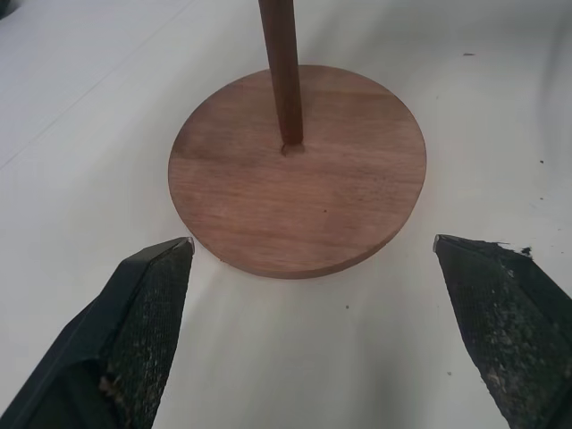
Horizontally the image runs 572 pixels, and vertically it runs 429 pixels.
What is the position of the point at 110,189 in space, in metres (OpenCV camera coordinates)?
(-0.107, -0.016, 0.212)

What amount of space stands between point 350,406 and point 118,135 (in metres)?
0.213

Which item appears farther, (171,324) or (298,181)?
(298,181)

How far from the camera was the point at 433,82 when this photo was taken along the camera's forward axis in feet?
0.746

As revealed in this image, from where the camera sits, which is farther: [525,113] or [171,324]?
[525,113]

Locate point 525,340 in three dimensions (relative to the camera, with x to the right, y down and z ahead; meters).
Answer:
(0.045, 0.024, 0.066)

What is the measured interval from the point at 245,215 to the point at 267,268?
0.031 m

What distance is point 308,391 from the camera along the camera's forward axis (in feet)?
0.476

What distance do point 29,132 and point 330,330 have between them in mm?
248

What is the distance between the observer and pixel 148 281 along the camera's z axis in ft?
0.239

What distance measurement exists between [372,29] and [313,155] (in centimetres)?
13.5

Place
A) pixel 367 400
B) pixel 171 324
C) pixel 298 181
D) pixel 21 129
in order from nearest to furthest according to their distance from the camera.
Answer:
pixel 171 324 < pixel 367 400 < pixel 298 181 < pixel 21 129

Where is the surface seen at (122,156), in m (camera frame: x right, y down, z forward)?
(-0.105, -0.038, 0.225)

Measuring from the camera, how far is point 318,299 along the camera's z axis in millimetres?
164

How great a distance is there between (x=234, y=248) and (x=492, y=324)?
11.6 cm

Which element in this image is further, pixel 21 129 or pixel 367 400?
pixel 21 129

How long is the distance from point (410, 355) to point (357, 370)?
23mm

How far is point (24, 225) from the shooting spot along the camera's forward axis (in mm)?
206

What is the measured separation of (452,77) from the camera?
0.227 meters

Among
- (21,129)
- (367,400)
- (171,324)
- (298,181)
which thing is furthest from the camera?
(21,129)

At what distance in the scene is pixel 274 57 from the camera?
0.140m

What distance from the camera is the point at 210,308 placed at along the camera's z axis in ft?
0.552

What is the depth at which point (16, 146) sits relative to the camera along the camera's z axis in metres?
0.242
